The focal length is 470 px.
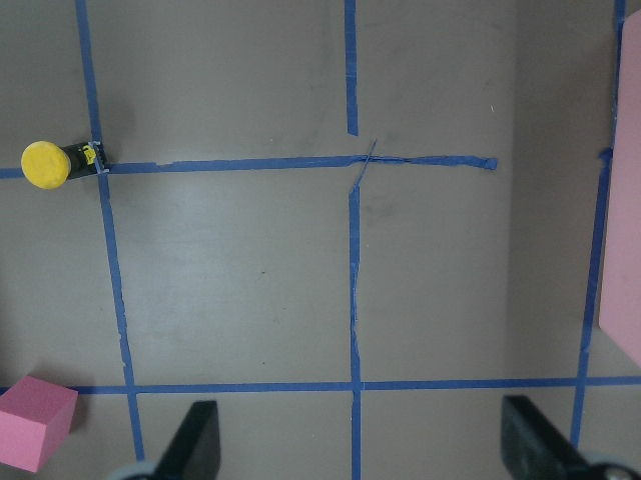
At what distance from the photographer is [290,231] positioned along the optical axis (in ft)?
1.50

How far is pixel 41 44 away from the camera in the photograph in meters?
0.42

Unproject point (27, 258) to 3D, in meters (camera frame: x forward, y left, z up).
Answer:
(0.473, 0.300, -0.017)

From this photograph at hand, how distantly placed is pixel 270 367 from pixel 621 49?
1.475ft

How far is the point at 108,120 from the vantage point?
0.44 m

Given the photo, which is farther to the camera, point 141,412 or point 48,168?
point 141,412

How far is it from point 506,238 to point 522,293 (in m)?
0.06

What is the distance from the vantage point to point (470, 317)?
474 mm

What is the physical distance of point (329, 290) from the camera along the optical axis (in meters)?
0.47

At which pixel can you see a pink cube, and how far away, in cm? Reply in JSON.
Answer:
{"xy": [36, 422], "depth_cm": 44.6}

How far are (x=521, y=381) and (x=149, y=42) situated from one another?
0.50m

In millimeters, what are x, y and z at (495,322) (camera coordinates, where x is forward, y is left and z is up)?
(475, -177, -83)

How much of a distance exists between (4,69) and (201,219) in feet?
0.74

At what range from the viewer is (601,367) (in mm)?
483

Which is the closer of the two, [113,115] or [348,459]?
[113,115]

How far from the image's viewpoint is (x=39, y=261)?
0.47m

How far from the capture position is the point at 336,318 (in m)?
0.48

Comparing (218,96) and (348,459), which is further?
(348,459)
